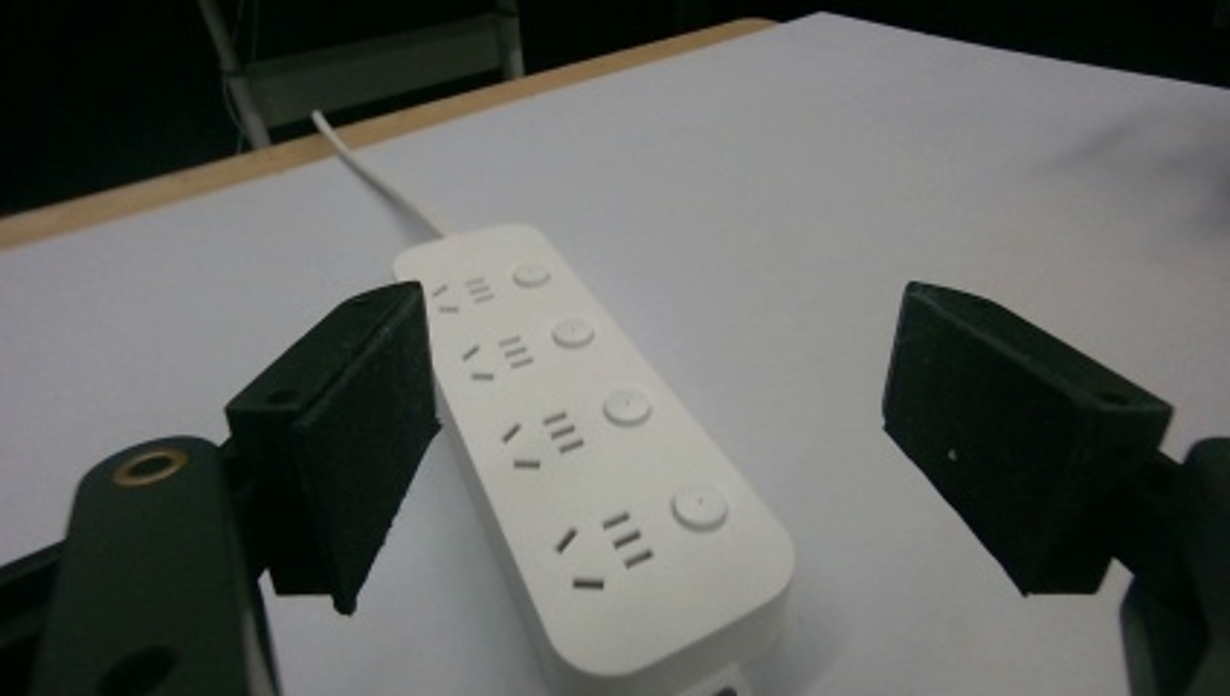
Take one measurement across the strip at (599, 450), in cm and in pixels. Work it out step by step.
Real size ≈ 6.8 cm
Endpoints: (485, 497), (689, 414)
Size in the image = √((689 - 485)² + (497 - 414)²) = 220 px
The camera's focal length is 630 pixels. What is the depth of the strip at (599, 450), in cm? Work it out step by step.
Depth = focal length × real size / size in the image = 630 × 6.8 / 220 = 19.5 cm
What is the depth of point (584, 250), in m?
0.336
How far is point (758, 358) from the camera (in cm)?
26.7
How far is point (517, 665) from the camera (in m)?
0.172
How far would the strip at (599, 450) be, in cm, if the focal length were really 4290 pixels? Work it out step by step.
Depth = focal length × real size / size in the image = 4290 × 6.8 / 220 = 132.6 cm
